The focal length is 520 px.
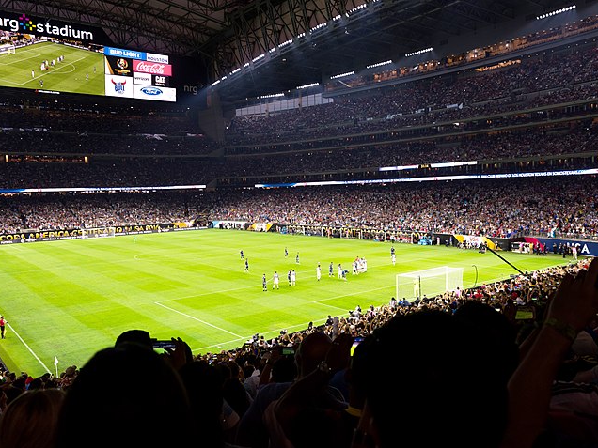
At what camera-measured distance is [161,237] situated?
2624 inches

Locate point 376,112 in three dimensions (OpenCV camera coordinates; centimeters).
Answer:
(1186, -1708, 7957)

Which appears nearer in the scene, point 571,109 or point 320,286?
point 320,286

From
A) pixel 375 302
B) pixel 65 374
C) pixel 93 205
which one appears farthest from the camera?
pixel 93 205

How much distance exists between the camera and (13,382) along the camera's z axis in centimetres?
1066

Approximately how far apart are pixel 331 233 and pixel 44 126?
4840 centimetres

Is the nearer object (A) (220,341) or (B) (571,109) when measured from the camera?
(A) (220,341)

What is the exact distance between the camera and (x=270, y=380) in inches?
228

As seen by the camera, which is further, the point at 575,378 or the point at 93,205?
the point at 93,205

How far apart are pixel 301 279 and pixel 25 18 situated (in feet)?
138

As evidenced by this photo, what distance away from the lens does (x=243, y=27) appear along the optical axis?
5574 cm

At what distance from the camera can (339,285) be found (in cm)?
3434

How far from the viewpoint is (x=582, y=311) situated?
2.14 metres

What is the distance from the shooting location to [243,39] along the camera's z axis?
204 ft

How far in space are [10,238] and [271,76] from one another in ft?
120

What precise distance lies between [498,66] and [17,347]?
64010 millimetres

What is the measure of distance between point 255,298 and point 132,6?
4176cm

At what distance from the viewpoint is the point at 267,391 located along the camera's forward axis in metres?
3.77

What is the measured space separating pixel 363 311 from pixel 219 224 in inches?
2174

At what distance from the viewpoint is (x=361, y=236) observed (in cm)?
6079

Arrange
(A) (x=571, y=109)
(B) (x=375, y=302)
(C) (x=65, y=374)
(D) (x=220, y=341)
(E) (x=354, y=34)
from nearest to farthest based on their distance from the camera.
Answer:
(C) (x=65, y=374) < (D) (x=220, y=341) < (B) (x=375, y=302) < (E) (x=354, y=34) < (A) (x=571, y=109)

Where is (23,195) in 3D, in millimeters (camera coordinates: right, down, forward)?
(-40034, -4110, 76751)

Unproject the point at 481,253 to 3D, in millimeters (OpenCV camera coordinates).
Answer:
(16378, 2610, 46600)
